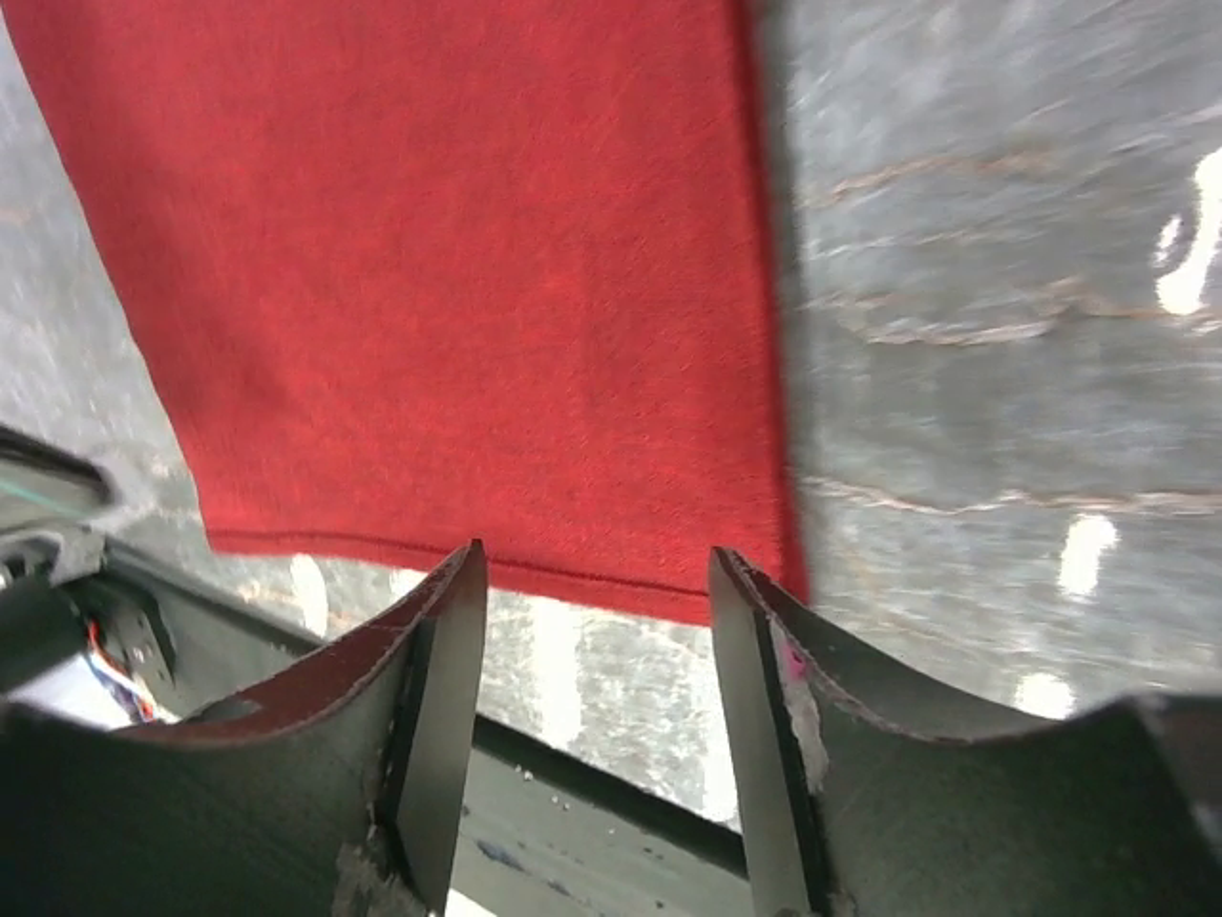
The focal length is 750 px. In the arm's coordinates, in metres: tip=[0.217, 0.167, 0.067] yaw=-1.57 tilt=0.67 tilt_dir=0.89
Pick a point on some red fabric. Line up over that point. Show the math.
Red fabric: pixel (434, 253)
Spot straight below the gripper: (709, 461)
Error right in the image: about -0.086 m
Error up in the image: about 0.045 m
Image right, in the arm's axes = (cos(yaw), sin(yaw)) = (cos(-1.57), sin(-1.57)) = (0.001, -1.000)
Image up, in the arm's axes = (-sin(yaw), cos(yaw)) = (1.000, 0.001)
Move = error right * image right + error up * image up = -0.086 * (0.001, -1.000) + 0.045 * (1.000, 0.001) = (0.045, 0.086) m
Goal = tip + move = (0.217, 0.167) + (0.045, 0.086) = (0.262, 0.253) m
Distance to move = sqrt(0.045^2 + 0.086^2) = 0.097 m
Lined up to begin with (within 0.02 m)? 0.097 >= 0.02, so no
